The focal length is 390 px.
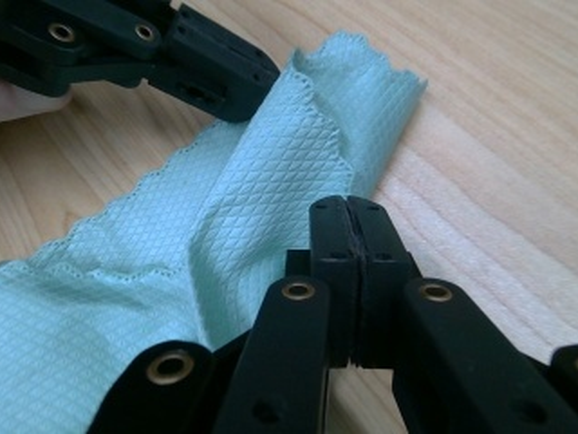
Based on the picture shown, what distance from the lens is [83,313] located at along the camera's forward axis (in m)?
0.13

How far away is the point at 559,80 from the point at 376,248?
0.386 ft

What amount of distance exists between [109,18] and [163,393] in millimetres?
97

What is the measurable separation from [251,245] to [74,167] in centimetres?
10.0

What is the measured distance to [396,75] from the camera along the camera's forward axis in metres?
0.13

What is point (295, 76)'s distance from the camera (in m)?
0.11

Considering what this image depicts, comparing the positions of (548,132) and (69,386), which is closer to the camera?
(69,386)

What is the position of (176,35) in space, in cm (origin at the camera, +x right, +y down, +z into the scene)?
(-3.3, -5.3, 11.5)

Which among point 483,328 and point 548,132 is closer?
point 483,328

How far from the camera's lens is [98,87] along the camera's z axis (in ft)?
0.57

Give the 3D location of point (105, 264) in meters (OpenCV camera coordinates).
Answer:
(-0.063, 0.016, 0.139)

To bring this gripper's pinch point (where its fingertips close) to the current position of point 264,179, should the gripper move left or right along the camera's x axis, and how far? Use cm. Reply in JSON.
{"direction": "left", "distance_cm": 2.1}

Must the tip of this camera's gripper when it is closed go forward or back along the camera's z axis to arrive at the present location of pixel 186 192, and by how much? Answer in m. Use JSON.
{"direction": "forward", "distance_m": 0.029}

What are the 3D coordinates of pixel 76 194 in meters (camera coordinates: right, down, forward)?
(-0.081, -0.009, 0.154)

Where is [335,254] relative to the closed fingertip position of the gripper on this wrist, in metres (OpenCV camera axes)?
(-0.006, 0.001, -0.036)

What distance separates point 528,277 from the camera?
114 mm

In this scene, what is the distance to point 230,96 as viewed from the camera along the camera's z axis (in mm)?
133

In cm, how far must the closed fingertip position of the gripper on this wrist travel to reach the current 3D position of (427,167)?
4.6

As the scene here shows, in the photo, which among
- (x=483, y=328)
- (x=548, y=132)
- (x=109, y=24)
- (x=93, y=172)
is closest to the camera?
(x=483, y=328)

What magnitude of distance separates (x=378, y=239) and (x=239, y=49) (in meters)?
0.09

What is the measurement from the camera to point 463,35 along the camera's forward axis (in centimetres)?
15.4

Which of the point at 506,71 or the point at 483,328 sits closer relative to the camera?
the point at 483,328

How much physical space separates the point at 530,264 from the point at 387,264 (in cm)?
6.9

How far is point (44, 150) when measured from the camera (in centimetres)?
16.5

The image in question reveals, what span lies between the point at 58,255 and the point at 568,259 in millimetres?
167

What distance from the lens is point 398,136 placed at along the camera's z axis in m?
0.13

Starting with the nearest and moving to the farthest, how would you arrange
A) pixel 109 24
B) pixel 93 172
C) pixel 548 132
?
pixel 109 24 → pixel 548 132 → pixel 93 172
